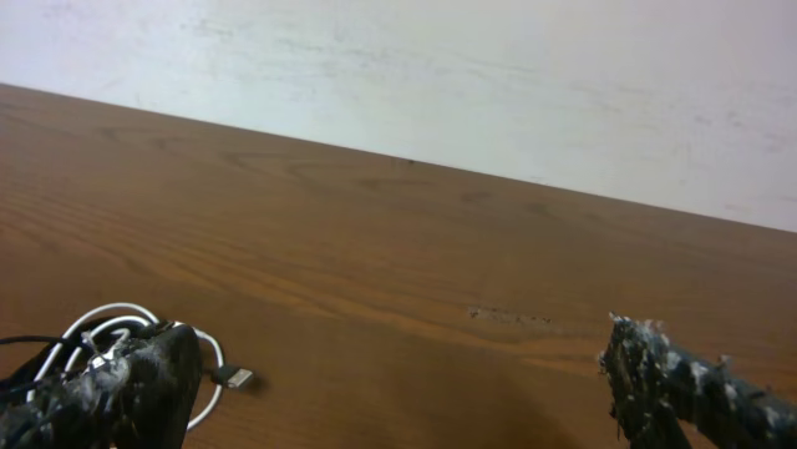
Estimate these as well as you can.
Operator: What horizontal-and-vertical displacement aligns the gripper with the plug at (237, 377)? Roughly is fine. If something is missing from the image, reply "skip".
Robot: left 10 centimetres, down 13 centimetres
